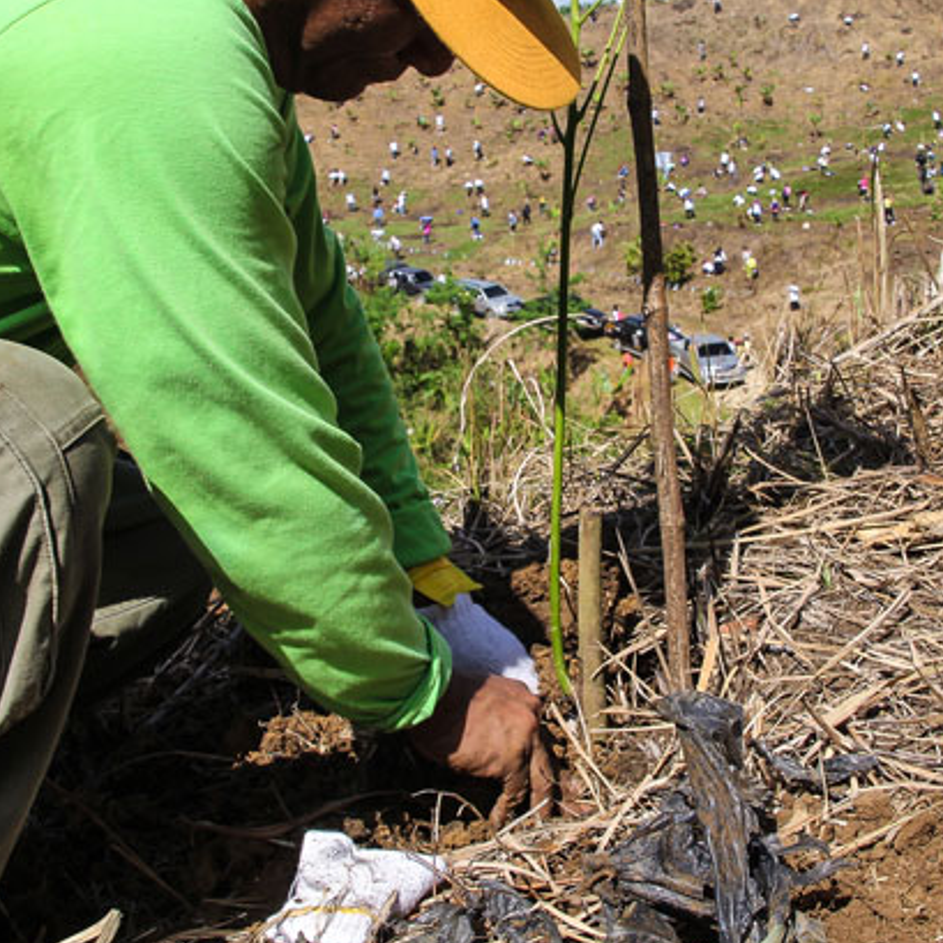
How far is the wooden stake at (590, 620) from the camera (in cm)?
162.9
